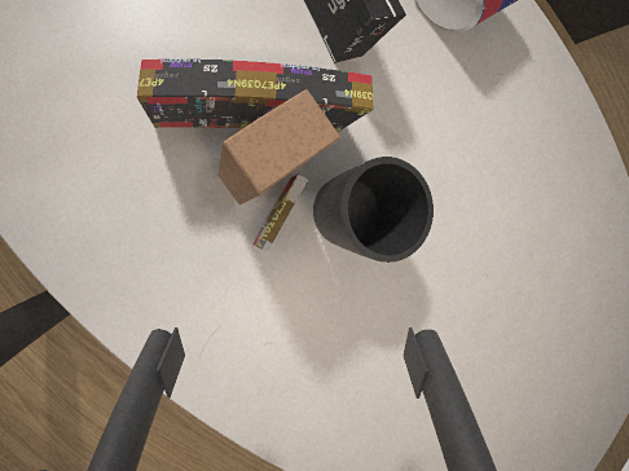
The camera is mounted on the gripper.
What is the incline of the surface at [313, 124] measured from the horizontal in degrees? 0°
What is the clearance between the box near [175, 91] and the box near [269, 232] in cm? 3 cm
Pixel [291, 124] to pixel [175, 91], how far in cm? 7 cm
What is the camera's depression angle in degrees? 73°
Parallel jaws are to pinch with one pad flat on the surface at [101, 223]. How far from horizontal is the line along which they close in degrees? 90°
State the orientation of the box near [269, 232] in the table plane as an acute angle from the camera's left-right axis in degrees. 60°
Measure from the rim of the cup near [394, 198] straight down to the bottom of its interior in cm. 6 cm
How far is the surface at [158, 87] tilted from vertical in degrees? 90°
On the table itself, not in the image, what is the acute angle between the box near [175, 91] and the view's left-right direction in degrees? 0°
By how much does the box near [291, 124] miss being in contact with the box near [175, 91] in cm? 1 cm
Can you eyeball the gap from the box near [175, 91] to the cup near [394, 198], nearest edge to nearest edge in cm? 3 cm
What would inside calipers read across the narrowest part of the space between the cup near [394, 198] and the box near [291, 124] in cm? 2 cm
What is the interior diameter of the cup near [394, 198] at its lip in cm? 5 cm
